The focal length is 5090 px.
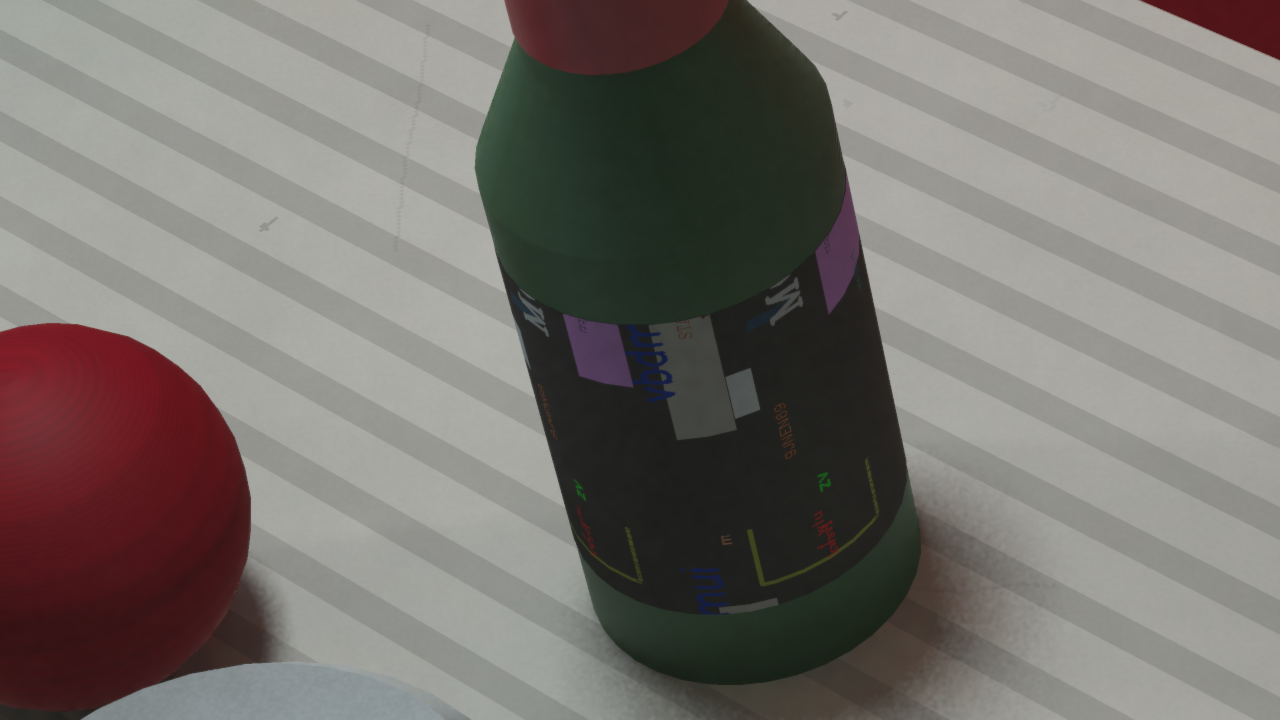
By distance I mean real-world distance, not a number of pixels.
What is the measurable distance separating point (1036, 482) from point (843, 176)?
0.077m

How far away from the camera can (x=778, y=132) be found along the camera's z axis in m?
0.681

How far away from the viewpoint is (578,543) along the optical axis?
0.737m

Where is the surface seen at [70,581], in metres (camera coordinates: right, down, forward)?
(-0.080, 0.031, 0.718)

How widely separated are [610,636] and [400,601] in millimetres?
35

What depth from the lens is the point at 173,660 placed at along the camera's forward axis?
0.737 metres

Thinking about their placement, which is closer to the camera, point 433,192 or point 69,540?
point 69,540

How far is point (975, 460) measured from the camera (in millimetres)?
759

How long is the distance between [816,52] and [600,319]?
15.7 centimetres

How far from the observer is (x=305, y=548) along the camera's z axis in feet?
2.533

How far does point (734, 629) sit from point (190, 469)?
3.19 inches

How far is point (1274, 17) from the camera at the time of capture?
1042mm

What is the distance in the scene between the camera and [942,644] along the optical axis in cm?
73.3

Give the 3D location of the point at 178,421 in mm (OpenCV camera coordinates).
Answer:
(-66, 9, 730)

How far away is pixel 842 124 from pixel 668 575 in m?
0.124

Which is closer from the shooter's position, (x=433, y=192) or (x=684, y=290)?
(x=684, y=290)

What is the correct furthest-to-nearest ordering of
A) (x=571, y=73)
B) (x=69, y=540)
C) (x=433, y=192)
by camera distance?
(x=433, y=192) → (x=69, y=540) → (x=571, y=73)

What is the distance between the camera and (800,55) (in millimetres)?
695

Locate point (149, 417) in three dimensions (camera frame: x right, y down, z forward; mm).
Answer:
(-70, 8, 726)

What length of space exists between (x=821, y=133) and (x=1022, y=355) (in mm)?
97

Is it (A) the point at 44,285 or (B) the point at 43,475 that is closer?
(B) the point at 43,475

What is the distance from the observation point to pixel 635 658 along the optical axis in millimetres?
742

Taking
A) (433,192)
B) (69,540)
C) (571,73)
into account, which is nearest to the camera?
(571,73)
